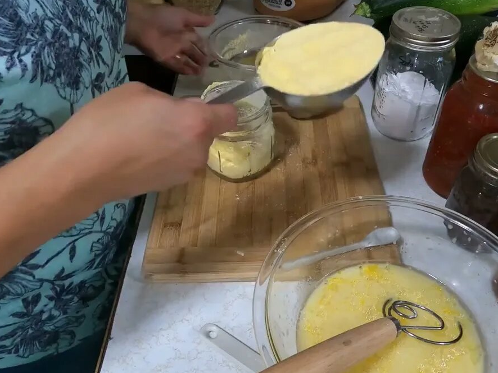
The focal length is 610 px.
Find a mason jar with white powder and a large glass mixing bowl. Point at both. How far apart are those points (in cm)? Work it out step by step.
Mason jar with white powder: at (413, 72), depth: about 66.3 cm
Large glass mixing bowl: at (428, 254), depth: about 58.2 cm
Difference across the image: about 19.1 cm
Depth difference = 66.3 - 58.2 = 8.1 cm
Total distance = sqrt(difference across the image^2 + depth difference^2) = sqrt(19.1^2 + 8.1^2) = 20.7 cm
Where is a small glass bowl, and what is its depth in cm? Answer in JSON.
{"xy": [243, 45], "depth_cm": 76.7}
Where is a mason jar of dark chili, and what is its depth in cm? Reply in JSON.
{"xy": [474, 119], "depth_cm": 58.0}
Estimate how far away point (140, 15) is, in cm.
69.9
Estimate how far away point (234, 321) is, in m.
0.539
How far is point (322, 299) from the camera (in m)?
0.542
